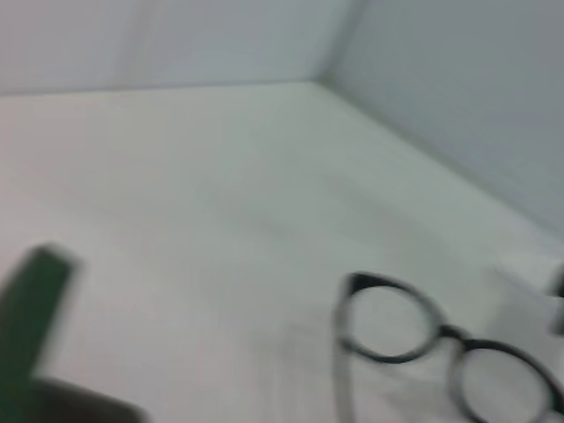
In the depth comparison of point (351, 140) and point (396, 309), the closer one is point (396, 309).
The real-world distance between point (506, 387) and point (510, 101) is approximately 0.431 meters.
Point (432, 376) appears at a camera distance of 0.500 meters.
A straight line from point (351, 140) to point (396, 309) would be 0.331 meters long.
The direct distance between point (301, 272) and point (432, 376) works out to 0.113 meters.
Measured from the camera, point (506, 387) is 0.533 meters away.
